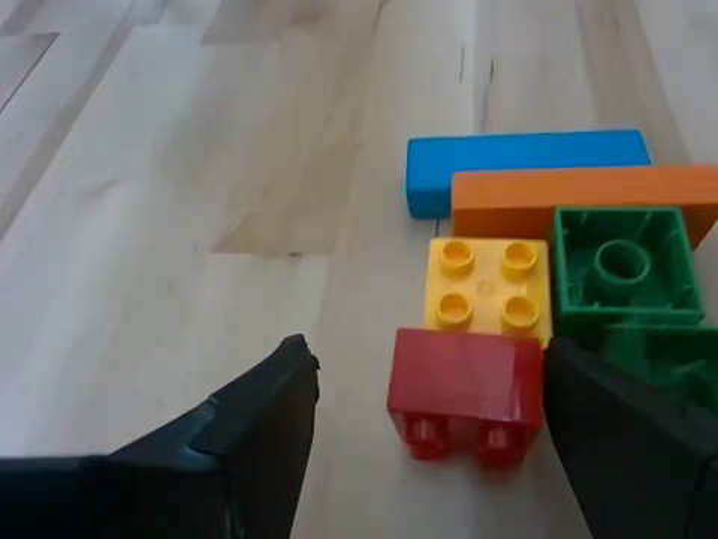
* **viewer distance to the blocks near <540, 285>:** 0.12m
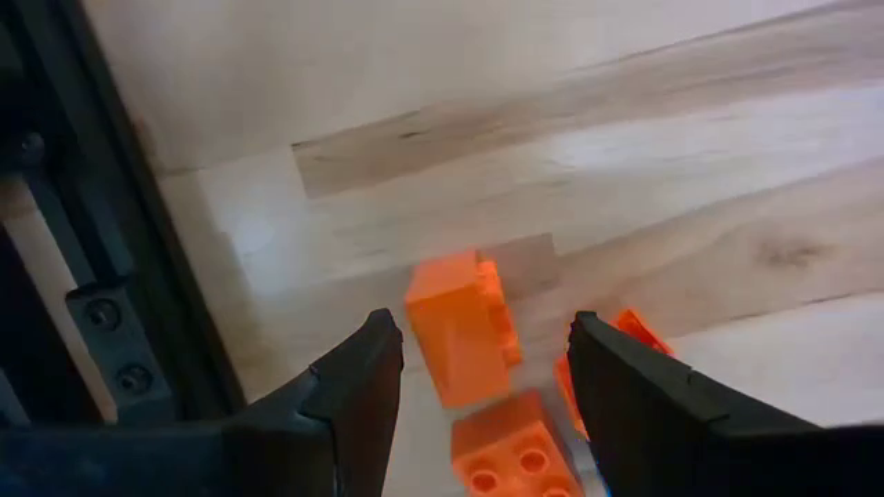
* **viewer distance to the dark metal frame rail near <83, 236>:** 0.12m
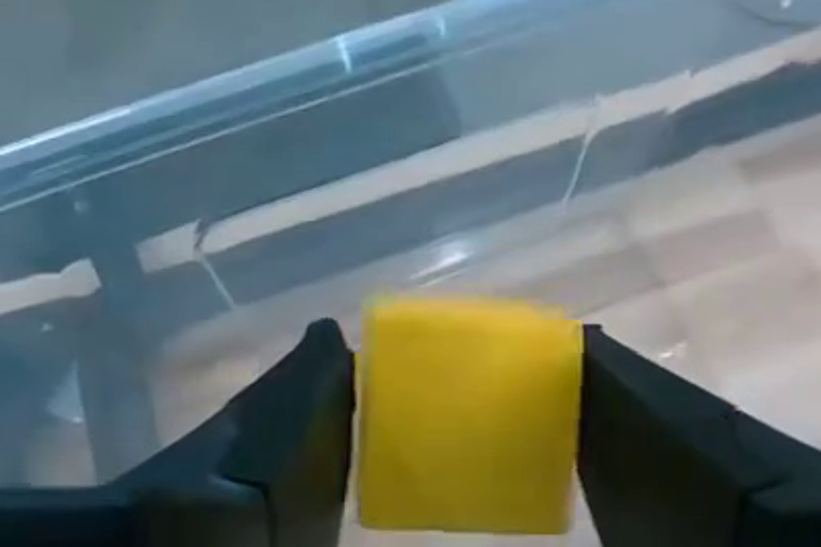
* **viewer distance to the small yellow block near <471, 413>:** 0.09m
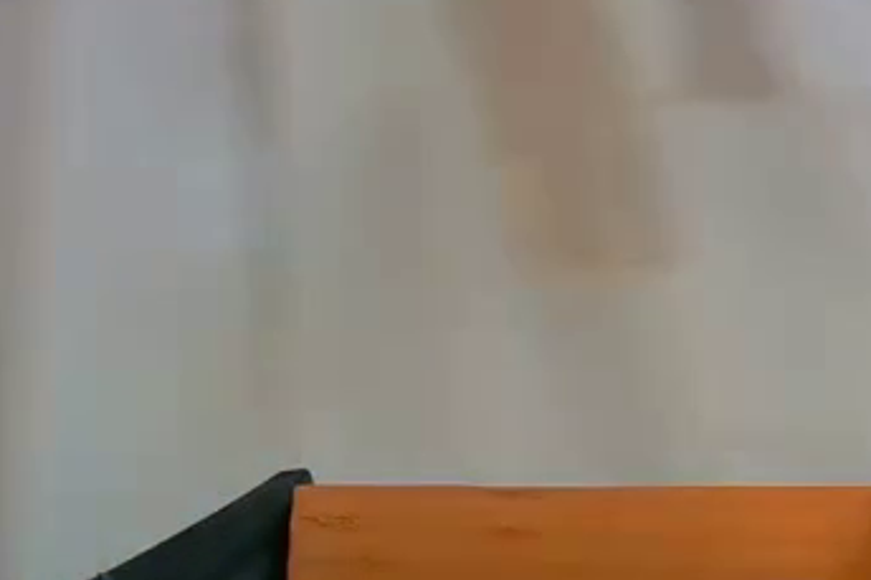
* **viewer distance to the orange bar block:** 0.09m
